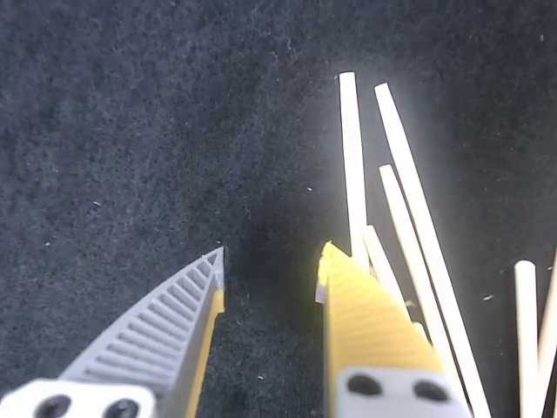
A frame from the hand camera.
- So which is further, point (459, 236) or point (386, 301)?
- point (459, 236)
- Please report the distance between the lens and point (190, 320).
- 93 millimetres
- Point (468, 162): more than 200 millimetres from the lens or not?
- no
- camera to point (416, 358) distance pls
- 86 millimetres
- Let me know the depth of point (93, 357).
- 81 millimetres
